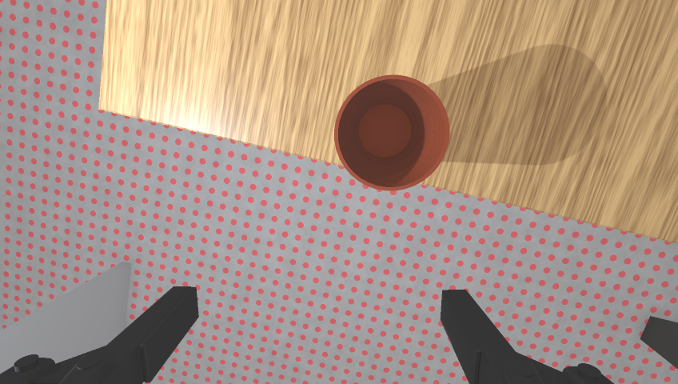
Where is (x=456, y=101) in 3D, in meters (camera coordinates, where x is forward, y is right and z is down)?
(0.369, 0.122, -0.095)

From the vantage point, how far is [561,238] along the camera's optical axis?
1.264m

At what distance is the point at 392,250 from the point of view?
1.324 meters

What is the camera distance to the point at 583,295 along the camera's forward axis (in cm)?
129.7

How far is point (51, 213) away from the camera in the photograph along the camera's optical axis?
4.630 feet

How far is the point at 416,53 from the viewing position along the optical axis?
36.3 centimetres

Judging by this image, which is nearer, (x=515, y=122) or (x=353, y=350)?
(x=515, y=122)

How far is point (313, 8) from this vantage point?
363mm

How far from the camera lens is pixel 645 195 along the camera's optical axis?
0.371m

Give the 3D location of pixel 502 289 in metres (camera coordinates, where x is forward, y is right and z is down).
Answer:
(1.318, 0.609, 0.362)

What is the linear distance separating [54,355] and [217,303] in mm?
515

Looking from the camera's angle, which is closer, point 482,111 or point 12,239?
point 482,111

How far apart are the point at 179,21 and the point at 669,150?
52.6 centimetres

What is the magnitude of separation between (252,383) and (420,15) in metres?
1.563

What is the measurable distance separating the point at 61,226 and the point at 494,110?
1667mm

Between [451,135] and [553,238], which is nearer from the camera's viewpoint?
[451,135]

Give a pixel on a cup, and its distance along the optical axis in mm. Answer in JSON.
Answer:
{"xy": [392, 133], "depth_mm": 377}

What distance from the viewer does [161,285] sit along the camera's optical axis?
1433 mm
